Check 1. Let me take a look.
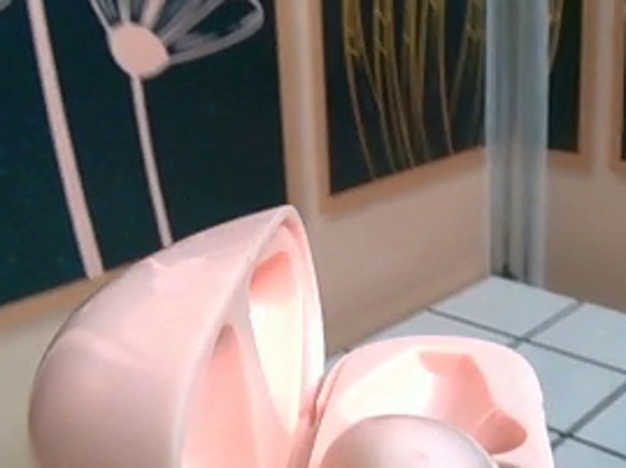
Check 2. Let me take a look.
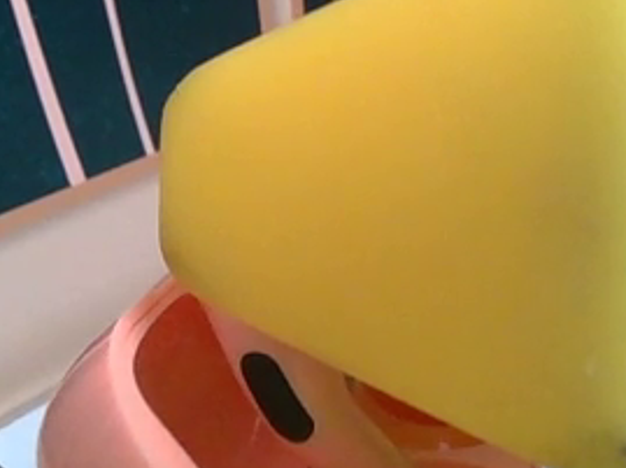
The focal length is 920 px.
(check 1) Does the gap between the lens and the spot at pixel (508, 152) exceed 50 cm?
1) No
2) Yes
2)

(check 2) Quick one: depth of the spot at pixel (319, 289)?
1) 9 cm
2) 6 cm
2)

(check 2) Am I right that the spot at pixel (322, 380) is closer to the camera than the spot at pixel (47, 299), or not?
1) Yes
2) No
1)

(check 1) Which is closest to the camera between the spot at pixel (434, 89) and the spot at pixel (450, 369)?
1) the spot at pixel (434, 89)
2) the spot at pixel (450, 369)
2)

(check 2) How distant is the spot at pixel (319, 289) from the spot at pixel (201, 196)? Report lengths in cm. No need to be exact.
1 cm

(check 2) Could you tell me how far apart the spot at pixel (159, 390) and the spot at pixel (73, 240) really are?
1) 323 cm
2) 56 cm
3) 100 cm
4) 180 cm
2)

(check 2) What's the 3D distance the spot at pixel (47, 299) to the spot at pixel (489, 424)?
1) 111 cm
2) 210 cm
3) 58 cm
3)

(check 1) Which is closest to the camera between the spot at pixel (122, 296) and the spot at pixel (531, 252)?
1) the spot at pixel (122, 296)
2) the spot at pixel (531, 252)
1)

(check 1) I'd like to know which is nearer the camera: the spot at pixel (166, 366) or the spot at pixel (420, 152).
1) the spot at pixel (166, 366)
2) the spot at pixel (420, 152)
1)

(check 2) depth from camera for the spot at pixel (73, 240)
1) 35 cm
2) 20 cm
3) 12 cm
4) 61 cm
4)

